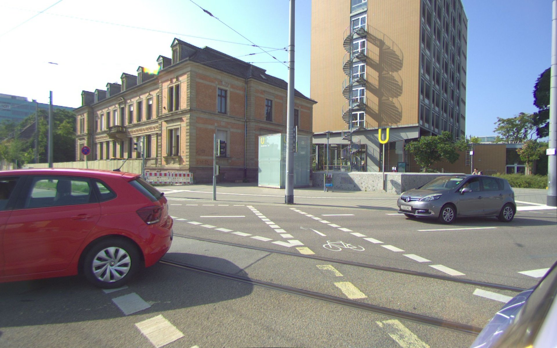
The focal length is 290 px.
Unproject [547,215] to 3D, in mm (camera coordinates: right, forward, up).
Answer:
(11302, 11937, -1764)

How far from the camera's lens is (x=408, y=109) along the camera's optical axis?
40.1 m

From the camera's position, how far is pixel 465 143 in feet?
119

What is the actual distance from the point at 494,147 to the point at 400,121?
11995 millimetres

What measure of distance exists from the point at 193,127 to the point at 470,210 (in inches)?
884

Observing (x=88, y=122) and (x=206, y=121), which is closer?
(x=206, y=121)

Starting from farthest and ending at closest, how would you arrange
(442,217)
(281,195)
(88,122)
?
1. (88,122)
2. (281,195)
3. (442,217)

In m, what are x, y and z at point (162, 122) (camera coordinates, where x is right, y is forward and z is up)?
(-11.51, 29.53, 4.73)

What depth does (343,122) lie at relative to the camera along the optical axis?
153 feet

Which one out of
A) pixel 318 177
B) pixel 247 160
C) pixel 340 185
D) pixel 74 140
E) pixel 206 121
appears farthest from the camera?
pixel 74 140

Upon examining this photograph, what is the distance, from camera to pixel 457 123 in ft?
197

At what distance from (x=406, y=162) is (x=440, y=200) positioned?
102 feet

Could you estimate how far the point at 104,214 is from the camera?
3.48 meters

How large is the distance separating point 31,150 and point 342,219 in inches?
2672

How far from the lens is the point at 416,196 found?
32.3ft

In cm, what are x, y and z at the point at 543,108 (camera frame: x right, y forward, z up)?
(4866, 5222, 1082)

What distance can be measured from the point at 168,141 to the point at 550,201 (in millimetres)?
29384

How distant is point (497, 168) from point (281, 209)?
38.1 m

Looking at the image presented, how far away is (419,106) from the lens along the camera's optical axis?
3923cm

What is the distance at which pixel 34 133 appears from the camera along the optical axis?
56950 millimetres

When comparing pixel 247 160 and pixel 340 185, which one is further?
pixel 247 160

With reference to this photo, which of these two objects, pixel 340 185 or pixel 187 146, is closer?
pixel 340 185

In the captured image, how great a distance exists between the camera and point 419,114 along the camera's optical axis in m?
39.3
